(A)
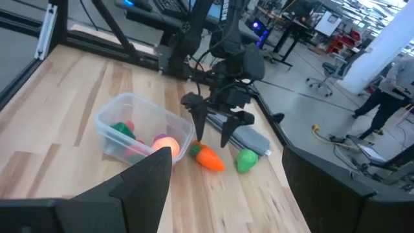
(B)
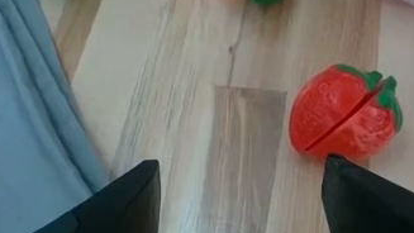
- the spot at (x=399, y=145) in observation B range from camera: 198 mm
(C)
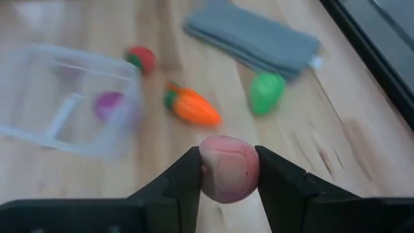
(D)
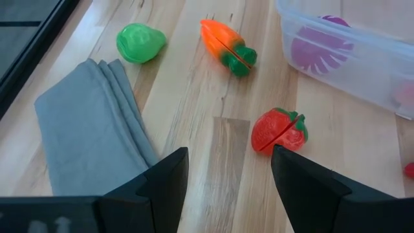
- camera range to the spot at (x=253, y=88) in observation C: 309 mm
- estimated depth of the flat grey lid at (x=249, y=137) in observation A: 635 mm
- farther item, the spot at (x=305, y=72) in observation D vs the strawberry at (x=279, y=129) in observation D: The spot at (x=305, y=72) in observation D
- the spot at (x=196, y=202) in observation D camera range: 199 mm
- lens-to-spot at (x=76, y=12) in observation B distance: 274 mm
